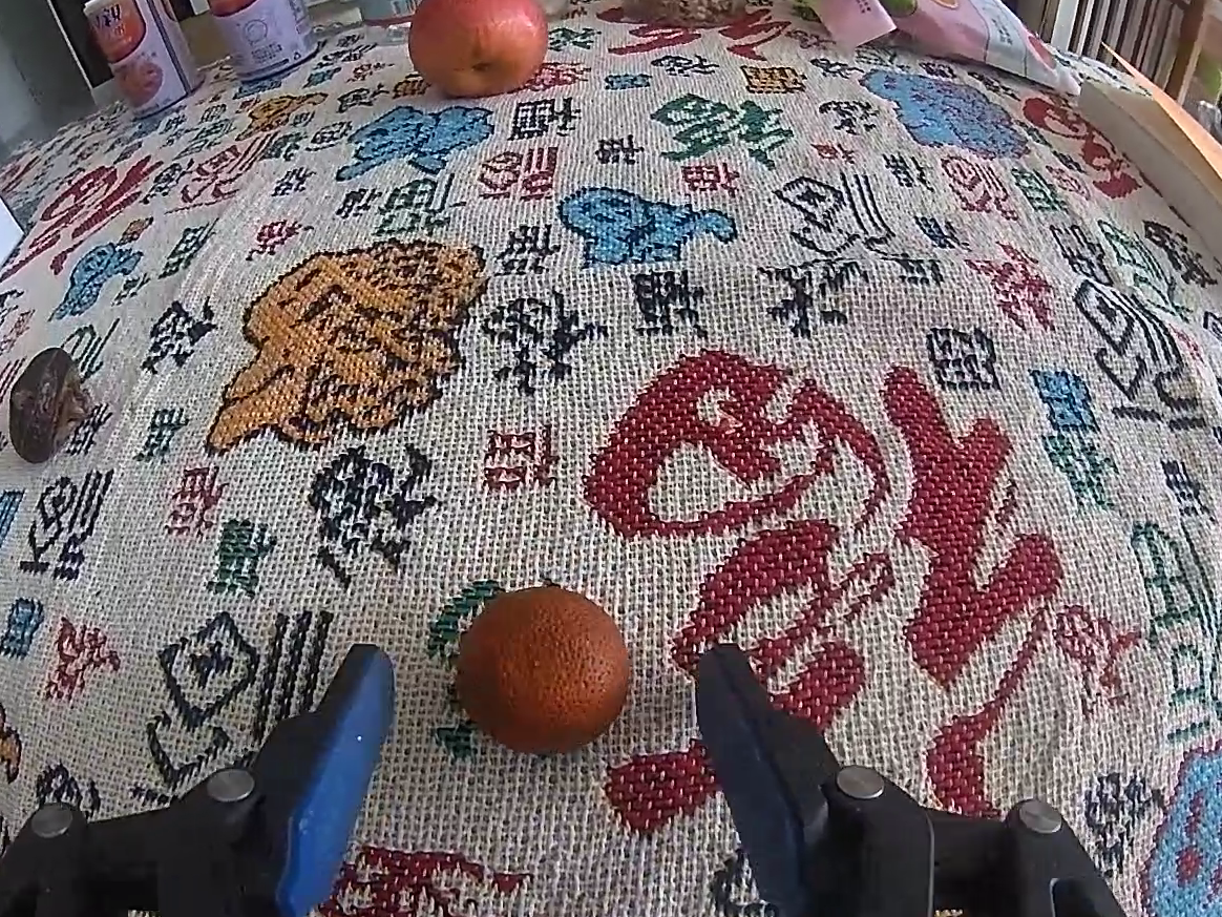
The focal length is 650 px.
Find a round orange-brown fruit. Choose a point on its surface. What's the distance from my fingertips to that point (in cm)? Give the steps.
Where the fingertips would meet: pixel (546, 670), depth ≈ 12.9 cm
Round orange-brown fruit: pixel (545, 662), depth ≈ 10.9 cm
Forward = object depth − fingertip depth = 10.9 − 12.9 = -2.0 cm
Right of the fingertips ≈ 0.0 cm
Down from the fingertips ≈ -0.7 cm
Straight-line distance = √(forward² + right² + down²) = √((-2.0)² + 0.0² + (-0.7)²) = 2.1 cm
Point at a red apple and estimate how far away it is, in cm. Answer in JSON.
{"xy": [476, 32], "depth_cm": 23.5}
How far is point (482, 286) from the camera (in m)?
0.190
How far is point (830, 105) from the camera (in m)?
0.244
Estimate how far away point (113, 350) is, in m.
0.217
